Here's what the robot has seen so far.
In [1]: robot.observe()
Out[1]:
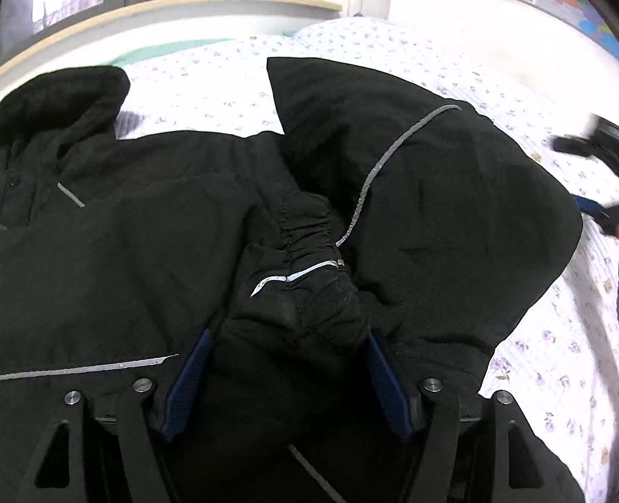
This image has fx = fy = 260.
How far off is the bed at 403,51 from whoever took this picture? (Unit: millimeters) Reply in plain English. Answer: The distance between the lens and the bed at 403,51 is 429 millimetres.
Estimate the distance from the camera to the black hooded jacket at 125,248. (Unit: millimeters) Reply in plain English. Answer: Relative to the camera, the black hooded jacket at 125,248 sits at a depth of 117 millimetres.
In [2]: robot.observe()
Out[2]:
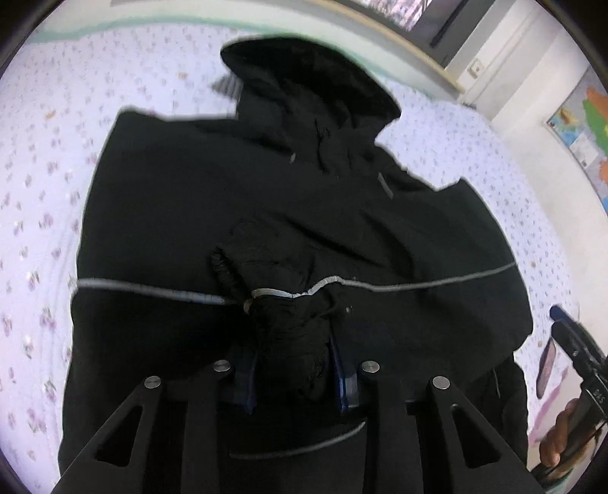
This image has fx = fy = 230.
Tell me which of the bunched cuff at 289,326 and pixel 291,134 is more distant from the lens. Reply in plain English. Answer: From the camera's viewpoint, the farther of the bunched cuff at 289,326 and pixel 291,134 is pixel 291,134.
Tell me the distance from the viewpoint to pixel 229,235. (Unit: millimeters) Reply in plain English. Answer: The z-distance from the camera to pixel 229,235 is 140 millimetres.
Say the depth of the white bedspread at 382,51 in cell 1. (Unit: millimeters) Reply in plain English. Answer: Relative to the camera, the white bedspread at 382,51 in cell 1 sits at a depth of 447 millimetres.
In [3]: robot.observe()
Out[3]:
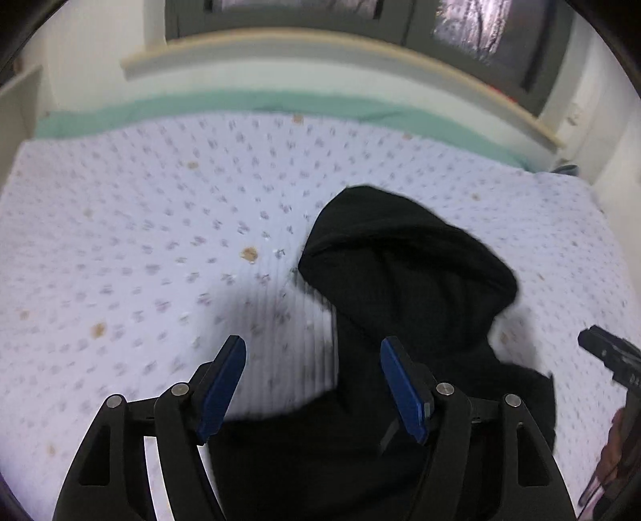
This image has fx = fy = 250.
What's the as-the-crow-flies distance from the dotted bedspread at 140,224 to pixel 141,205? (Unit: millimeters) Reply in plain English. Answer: From the dotted bedspread at 140,224 to pixel 141,205 it is 38 millimetres.
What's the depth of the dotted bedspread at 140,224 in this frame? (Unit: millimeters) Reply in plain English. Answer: Seen from the camera, the dotted bedspread at 140,224 lies at a depth of 285 millimetres.
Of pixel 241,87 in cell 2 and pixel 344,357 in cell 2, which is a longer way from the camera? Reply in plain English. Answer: Comparing pixel 241,87 in cell 2 with pixel 344,357 in cell 2, the object at greater depth is pixel 241,87 in cell 2.
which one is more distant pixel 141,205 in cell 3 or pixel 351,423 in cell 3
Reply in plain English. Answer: Of pixel 141,205 in cell 3 and pixel 351,423 in cell 3, the more distant from the viewpoint is pixel 141,205 in cell 3.
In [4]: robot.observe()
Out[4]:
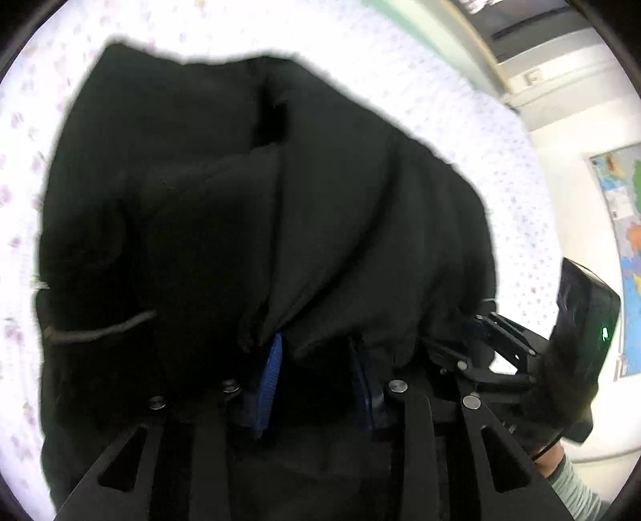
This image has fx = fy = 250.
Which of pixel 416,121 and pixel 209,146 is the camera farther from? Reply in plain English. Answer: Given pixel 416,121 and pixel 209,146, the farther one from the lens is pixel 416,121.
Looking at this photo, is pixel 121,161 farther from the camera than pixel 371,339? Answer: no
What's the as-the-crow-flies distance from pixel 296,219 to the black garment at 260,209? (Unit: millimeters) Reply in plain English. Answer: The 3D distance between pixel 296,219 and the black garment at 260,209 comes to 16 millimetres.
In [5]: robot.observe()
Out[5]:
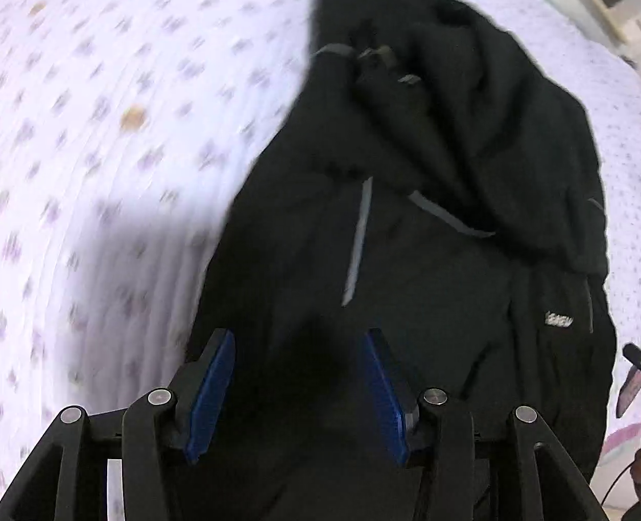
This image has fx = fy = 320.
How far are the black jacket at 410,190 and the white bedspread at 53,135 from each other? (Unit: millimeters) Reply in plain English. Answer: The distance separating the black jacket at 410,190 and the white bedspread at 53,135 is roughly 240 millimetres.
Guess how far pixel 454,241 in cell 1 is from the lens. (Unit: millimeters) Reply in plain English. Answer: The camera's distance to pixel 454,241 in cell 1 comes out to 106 millimetres.
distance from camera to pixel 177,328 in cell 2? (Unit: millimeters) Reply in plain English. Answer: The camera is separated from pixel 177,328 in cell 2 by 106 millimetres.
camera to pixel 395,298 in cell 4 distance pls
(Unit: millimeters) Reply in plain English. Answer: The camera is separated from pixel 395,298 in cell 4 by 119 millimetres.
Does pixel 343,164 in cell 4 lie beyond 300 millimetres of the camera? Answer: no
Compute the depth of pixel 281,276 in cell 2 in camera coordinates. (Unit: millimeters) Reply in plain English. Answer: Relative to the camera, pixel 281,276 in cell 2 sits at a depth of 116 millimetres.
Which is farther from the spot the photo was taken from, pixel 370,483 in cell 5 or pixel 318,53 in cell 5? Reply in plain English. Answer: From the camera's viewpoint, the farther of pixel 370,483 in cell 5 and pixel 318,53 in cell 5 is pixel 318,53 in cell 5.
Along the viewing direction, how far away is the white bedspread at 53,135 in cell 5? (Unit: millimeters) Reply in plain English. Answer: Measured from the camera, the white bedspread at 53,135 in cell 5 is 133 millimetres away.
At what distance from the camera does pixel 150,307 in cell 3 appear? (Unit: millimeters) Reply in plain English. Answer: The camera sees pixel 150,307 in cell 3 at a depth of 241 millimetres.
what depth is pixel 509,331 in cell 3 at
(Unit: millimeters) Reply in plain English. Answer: The range from the camera to pixel 509,331 in cell 3 is 303 millimetres.
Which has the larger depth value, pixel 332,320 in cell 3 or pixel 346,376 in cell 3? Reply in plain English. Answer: Of pixel 332,320 in cell 3 and pixel 346,376 in cell 3, the one with the larger depth is pixel 332,320 in cell 3.
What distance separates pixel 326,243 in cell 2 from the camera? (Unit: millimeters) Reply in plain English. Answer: Seen from the camera, pixel 326,243 in cell 2 lies at a depth of 157 millimetres.
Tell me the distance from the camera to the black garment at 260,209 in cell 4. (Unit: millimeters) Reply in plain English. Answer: From where the picture was taken, the black garment at 260,209 in cell 4 is about 99 millimetres away.
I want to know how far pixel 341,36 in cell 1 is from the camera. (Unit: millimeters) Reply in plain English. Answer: Seen from the camera, pixel 341,36 in cell 1 lies at a depth of 487 millimetres.
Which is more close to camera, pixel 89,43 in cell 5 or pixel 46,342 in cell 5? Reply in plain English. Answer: Of pixel 89,43 in cell 5 and pixel 46,342 in cell 5, the one in front from the camera's view is pixel 46,342 in cell 5.
